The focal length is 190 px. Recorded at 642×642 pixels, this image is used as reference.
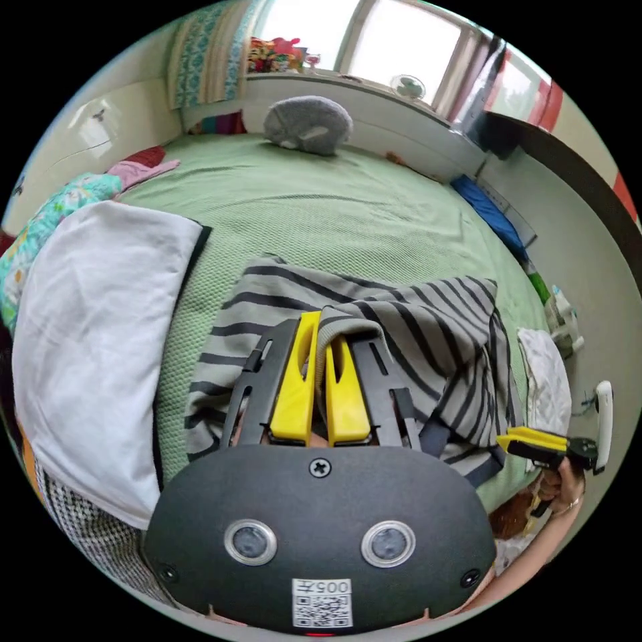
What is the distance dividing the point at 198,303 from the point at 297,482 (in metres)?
0.278

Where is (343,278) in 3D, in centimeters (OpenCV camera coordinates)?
(3.0, -7.3, 28.0)

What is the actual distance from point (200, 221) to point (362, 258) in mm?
349

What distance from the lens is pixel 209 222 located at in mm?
321

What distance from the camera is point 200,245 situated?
0.264 meters

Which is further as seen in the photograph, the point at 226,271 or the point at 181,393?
the point at 226,271

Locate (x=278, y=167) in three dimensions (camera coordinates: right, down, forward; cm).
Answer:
(-15.9, -56.1, 51.6)

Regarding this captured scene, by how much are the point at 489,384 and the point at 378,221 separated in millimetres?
432

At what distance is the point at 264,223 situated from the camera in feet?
1.118

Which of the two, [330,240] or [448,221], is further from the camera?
[448,221]

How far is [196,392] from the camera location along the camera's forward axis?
154mm

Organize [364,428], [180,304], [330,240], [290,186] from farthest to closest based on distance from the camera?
[290,186] → [330,240] → [180,304] → [364,428]

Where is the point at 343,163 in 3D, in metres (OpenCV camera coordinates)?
(0.089, -0.735, 0.663)

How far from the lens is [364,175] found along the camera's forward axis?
620 mm

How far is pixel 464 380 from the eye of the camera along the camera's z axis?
8.95 inches

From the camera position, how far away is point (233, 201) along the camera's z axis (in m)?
0.365

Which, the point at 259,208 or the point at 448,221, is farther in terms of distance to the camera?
the point at 448,221

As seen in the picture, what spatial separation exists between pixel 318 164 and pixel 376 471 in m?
0.891

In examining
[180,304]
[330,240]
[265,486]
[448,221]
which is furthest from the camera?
[448,221]

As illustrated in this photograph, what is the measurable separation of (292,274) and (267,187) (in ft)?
1.258

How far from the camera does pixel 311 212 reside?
0.389 m

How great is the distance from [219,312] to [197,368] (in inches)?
3.32

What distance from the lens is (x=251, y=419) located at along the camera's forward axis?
0.065 metres
